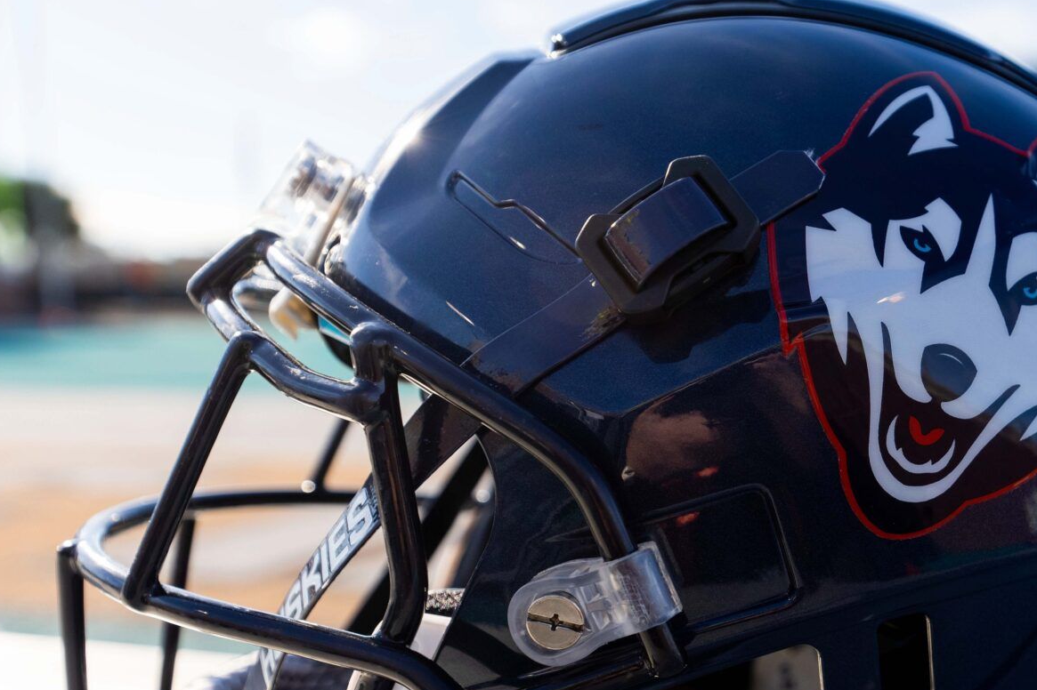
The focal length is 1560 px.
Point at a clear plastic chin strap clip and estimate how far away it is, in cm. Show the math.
Location: (590, 605)
Opposite edges: (510, 631), (668, 579)
Span in the image = sqrt((668 - 510)^2 + (631 - 579)^2) = 166 px
Actual span: about 4.5 cm
Distance from the camera = focal length * actual span / span in the image = 1560 * 4.5 / 166 = 42.3 cm
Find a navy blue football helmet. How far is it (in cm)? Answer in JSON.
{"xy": [712, 490], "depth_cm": 43.2}
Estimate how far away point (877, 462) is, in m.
0.43
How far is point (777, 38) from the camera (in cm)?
47.1
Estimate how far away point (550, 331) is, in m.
0.43
